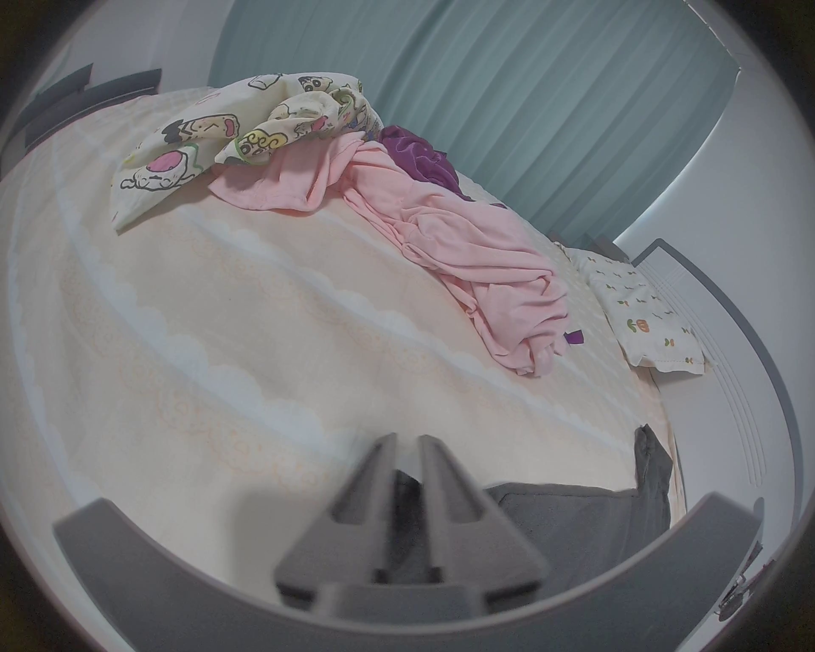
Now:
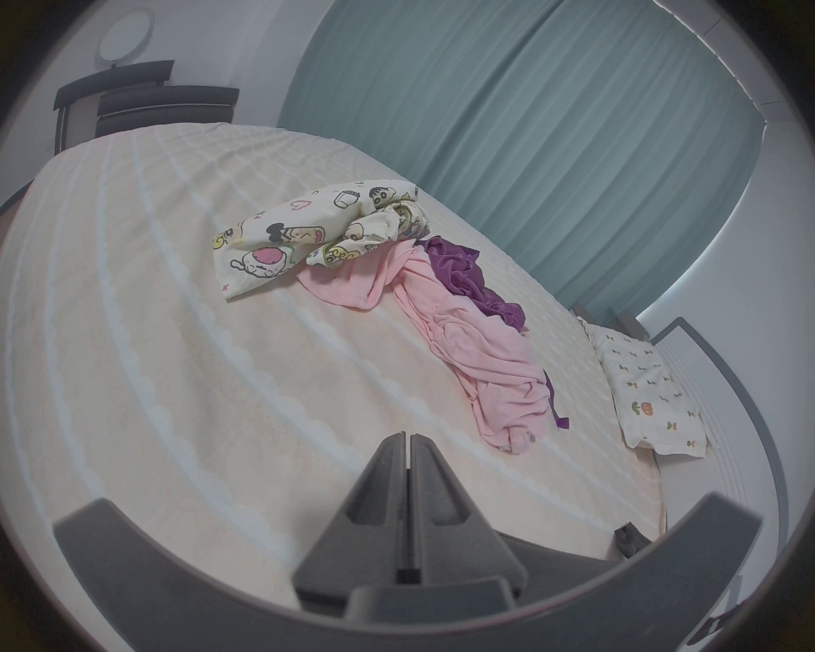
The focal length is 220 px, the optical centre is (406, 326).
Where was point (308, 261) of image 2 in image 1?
[217, 159]
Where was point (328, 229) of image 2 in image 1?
[242, 117]
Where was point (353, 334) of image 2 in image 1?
[287, 239]
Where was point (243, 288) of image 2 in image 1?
[133, 209]
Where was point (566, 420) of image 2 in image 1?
[579, 334]
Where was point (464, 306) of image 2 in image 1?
[439, 191]
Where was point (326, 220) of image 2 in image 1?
[238, 105]
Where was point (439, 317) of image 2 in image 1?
[407, 212]
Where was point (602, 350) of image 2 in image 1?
[586, 271]
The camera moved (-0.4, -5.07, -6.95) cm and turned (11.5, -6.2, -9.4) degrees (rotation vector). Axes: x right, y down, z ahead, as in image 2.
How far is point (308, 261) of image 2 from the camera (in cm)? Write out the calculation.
Same point in image 1: (217, 159)
Lens distortion: too large to triangulate
Depth by eye: about 20.9 cm
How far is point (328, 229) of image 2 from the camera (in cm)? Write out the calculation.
Same point in image 1: (242, 117)
Lens distortion: too large to triangulate
Depth by eye: about 21.1 cm
